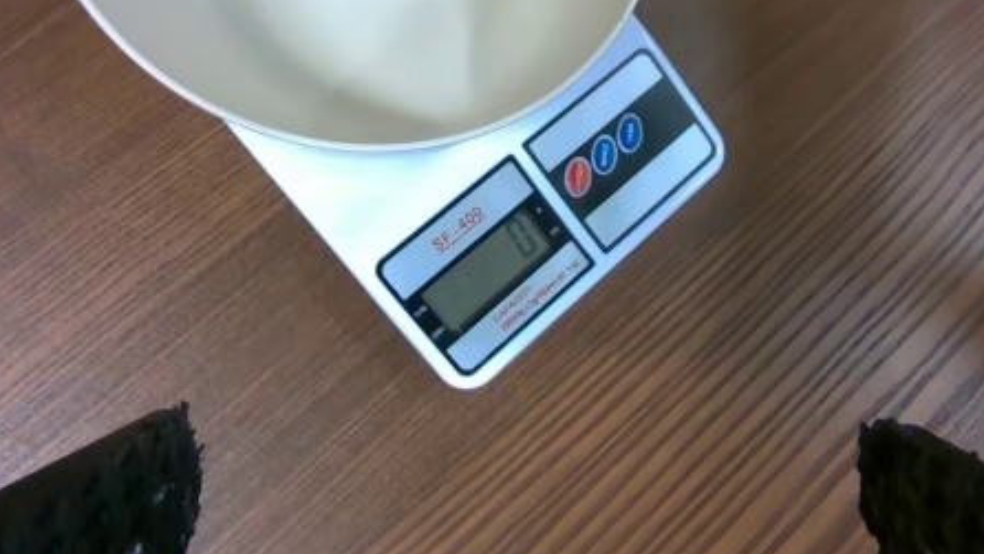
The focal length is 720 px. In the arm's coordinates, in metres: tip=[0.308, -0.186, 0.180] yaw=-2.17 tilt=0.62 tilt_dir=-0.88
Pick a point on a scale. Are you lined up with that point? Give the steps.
Scale: pixel (479, 228)
Where the gripper would land, going straight down: (450, 355)
Error right in the picture: about 0.009 m
Error up in the picture: about 0.047 m
Picture right, in the arm's axes = (cos(yaw), sin(yaw)) = (cos(-2.17), sin(-2.17)) = (-0.564, -0.826)
Picture up, in the arm's axes = (-sin(yaw), cos(yaw)) = (0.826, -0.564)
Move = error right * picture right + error up * picture up = 0.009 * (-0.564, -0.826) + 0.047 * (0.826, -0.564) = (0.034, -0.034) m
Goal = tip + move = (0.308, -0.186) + (0.034, -0.034) = (0.342, -0.220) m
Distance to move = sqrt(0.034^2 + (-0.034)^2) = 0.048 m
Lined up (within 0.02 m)? 0.048 >= 0.02, so no
